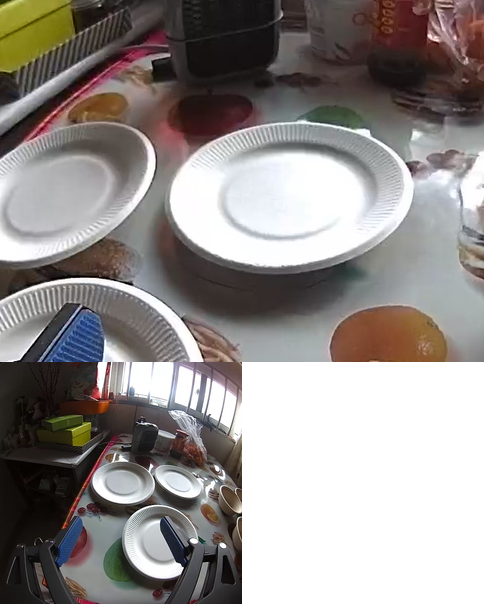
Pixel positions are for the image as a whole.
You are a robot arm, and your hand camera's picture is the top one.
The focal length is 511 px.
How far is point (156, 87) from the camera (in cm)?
53.2
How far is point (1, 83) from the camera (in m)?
0.541
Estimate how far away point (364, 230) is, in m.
0.327
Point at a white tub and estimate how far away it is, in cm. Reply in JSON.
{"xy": [334, 8], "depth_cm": 53.1}
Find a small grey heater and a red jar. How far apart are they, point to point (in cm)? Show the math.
Small grey heater: pixel (221, 13), depth ≈ 47.9 cm
Red jar: pixel (401, 8), depth ≈ 47.7 cm
Gap in the image plane ≈ 17.7 cm
Depth gap = 47.9 - 47.7 = 0.2 cm
Total distance = √(gap in the image plane² + depth gap²) = √(17.7² + 0.2²) = 17.7 cm
